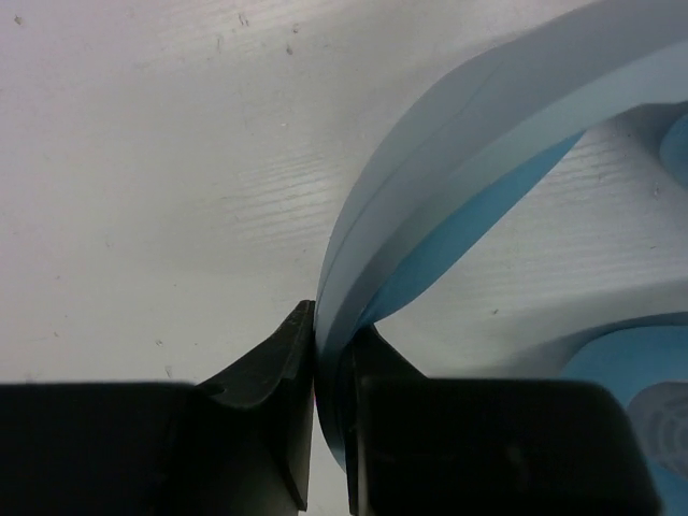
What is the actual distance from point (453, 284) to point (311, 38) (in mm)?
116

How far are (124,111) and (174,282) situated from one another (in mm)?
82

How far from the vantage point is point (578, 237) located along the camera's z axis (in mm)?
172

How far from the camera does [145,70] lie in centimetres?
16.0

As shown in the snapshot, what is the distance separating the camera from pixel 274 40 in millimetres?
149

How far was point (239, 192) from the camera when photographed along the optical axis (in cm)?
18.1

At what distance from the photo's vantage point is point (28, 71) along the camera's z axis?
166 millimetres

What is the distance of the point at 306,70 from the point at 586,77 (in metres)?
0.11

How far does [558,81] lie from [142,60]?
0.490 feet

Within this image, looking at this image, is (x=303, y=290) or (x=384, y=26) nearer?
(x=384, y=26)

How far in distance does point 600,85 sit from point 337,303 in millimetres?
66

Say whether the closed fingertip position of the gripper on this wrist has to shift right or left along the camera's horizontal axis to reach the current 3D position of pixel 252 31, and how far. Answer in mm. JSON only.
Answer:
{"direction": "left", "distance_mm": 28}

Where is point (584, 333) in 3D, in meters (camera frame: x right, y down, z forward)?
(0.111, 0.033, 0.195)

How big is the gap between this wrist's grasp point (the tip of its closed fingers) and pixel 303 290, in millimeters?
55

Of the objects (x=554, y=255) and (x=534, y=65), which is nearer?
(x=534, y=65)

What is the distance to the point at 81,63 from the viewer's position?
0.529 feet

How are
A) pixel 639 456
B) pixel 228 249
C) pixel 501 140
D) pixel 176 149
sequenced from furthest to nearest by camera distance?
pixel 228 249
pixel 176 149
pixel 501 140
pixel 639 456

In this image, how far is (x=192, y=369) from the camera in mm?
240

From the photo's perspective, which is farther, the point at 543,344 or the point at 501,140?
the point at 543,344

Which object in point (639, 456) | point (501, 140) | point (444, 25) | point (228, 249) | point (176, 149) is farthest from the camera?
point (228, 249)

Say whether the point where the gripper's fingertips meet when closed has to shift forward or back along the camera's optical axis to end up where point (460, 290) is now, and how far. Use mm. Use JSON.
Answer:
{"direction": "forward", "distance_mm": 42}

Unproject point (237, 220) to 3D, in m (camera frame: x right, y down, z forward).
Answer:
(-0.049, -0.019, 0.188)

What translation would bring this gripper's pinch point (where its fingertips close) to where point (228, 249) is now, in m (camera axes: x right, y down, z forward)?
(-0.050, -0.023, 0.047)

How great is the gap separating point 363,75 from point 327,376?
4.22 inches

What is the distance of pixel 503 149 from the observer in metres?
0.08

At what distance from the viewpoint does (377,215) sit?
3.63 inches

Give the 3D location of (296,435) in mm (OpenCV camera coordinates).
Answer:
(-10, 35, 84)
